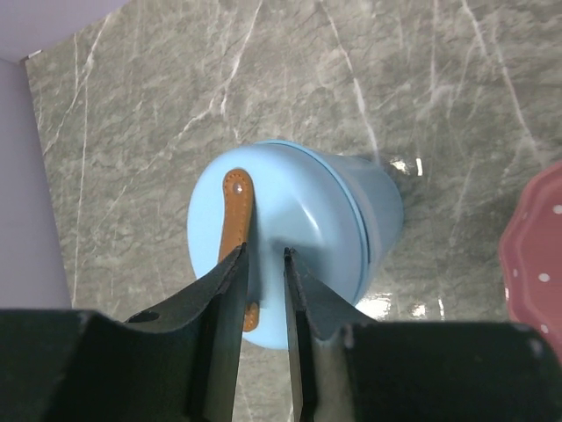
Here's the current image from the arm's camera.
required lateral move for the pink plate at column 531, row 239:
right
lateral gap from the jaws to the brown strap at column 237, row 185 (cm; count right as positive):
-1.4
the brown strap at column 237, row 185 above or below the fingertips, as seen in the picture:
above
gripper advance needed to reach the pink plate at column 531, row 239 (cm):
6.7
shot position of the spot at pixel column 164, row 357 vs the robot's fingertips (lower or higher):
lower
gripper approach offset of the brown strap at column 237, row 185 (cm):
3.1
